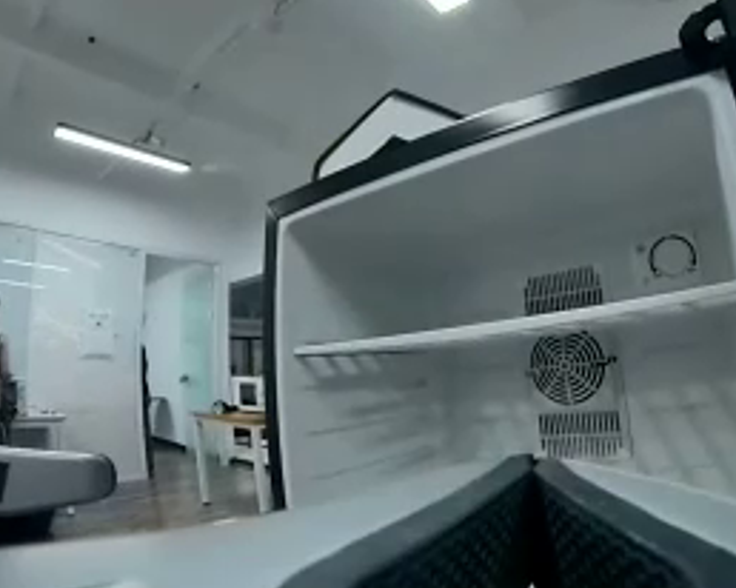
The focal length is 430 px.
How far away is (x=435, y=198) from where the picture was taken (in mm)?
327

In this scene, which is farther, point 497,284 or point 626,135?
point 497,284

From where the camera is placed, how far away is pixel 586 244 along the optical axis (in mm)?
386

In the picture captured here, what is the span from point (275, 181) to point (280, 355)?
4502 mm

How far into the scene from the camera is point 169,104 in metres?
3.945

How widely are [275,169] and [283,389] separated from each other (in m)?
4.493

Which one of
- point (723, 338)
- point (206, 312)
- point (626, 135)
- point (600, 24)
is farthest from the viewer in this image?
point (206, 312)

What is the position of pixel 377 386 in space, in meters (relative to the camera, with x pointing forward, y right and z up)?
(0.448, 0.008, -0.094)

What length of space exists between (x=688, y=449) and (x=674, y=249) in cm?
18.9

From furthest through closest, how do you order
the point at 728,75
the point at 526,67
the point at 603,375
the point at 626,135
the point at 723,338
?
the point at 526,67, the point at 603,375, the point at 723,338, the point at 626,135, the point at 728,75

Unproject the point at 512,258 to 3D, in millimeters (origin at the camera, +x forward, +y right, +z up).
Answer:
(445, 152, 38)

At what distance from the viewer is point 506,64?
2809mm

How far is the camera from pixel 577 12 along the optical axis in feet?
7.909

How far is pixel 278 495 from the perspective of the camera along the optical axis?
0.379 metres

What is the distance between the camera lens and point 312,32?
9.758 feet

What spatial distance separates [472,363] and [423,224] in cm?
18.7

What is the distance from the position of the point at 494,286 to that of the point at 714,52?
0.337m

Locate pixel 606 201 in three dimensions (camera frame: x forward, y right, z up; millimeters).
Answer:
(301, 186, 74)

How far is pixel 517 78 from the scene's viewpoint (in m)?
2.753

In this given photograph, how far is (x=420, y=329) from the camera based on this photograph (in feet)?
1.646

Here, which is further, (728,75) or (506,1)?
(506,1)

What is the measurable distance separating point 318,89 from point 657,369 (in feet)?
12.603

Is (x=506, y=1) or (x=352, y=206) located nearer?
(x=352, y=206)
